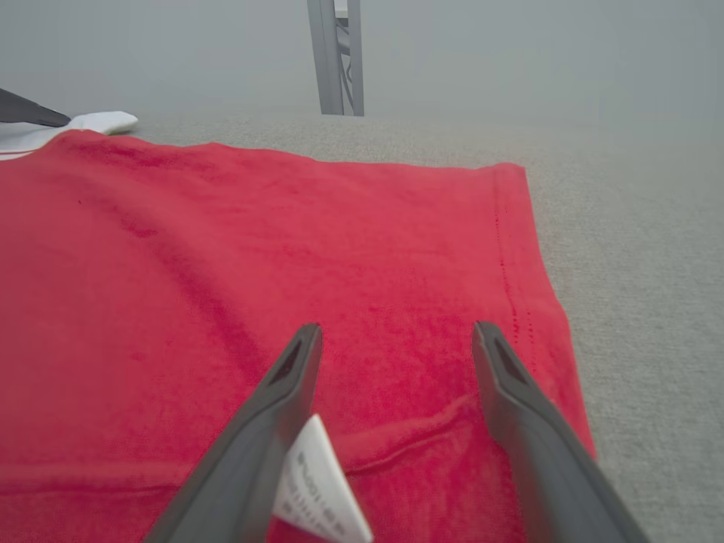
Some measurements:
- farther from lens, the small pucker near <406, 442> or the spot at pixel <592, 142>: spot at pixel <592, 142>
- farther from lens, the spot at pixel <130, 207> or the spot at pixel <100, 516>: spot at pixel <130, 207>
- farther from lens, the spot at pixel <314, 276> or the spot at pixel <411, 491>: spot at pixel <314, 276>
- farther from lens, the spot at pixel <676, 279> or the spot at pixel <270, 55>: spot at pixel <270, 55>
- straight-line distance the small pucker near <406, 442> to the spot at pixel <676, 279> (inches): 5.5
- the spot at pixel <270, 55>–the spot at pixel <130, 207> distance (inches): 19.9
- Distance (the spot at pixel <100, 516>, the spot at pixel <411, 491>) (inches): 3.2
